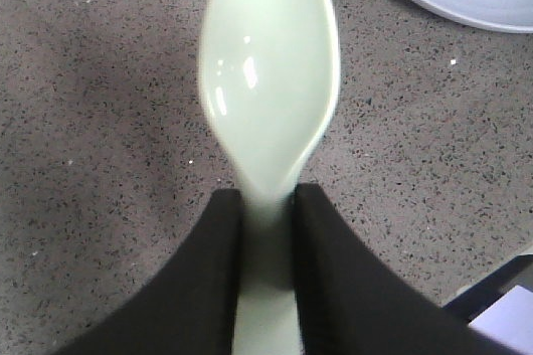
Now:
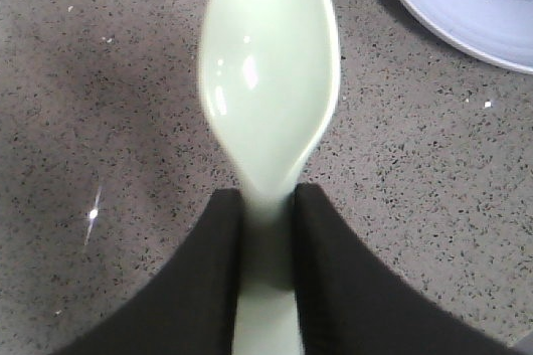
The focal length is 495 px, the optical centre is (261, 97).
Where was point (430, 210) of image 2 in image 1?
[395, 160]
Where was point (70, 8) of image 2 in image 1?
out of view
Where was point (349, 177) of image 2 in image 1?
hidden
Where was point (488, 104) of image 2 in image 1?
[453, 61]
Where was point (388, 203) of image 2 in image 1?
[354, 154]
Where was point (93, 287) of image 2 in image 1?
[67, 230]
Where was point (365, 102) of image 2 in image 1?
hidden
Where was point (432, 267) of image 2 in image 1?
[395, 212]
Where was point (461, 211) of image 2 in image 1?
[424, 161]
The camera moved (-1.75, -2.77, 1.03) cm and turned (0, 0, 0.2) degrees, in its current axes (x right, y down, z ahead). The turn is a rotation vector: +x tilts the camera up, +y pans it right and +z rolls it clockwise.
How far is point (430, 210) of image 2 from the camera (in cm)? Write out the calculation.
Match in image 1: (395, 160)
Lens distortion: small
Corrected for the turn = (395, 160) rotated by (0, 0, -0.2) degrees = (395, 160)
Shift in y = 160 - 210 = -50 px
Pixels from centre = 160 - 97 = 63 px
Depth = (focal length * move down - pixels from centre * move ahead) / shift = (495 * (-2.77) - 63 * 1.03) / (-50) = (-1371.15 - 64.89) / (-50) = -1436.04 / (-50) = 28.7 cm
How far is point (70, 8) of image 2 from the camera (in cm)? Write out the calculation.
Match in image 1: out of view, so can't triangulate
Estimated depth: about 34.3 cm
